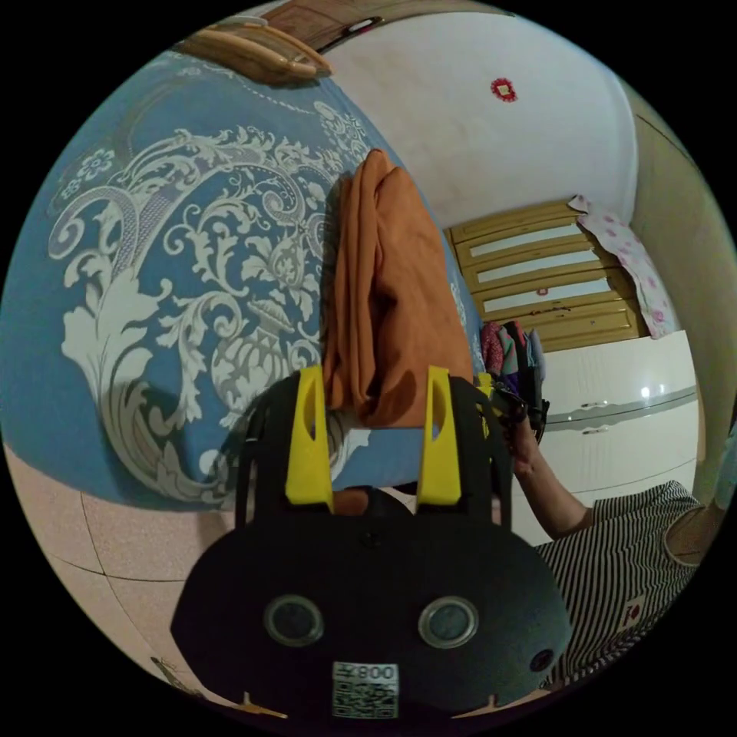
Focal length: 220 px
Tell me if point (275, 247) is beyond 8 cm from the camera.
Yes.

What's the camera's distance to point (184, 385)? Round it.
Its depth is about 12 cm.

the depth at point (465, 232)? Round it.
The camera is 253 cm from point (465, 232).

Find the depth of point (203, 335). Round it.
Approximately 13 cm.

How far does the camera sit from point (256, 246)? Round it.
17 cm from the camera.

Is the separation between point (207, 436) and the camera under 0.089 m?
No.

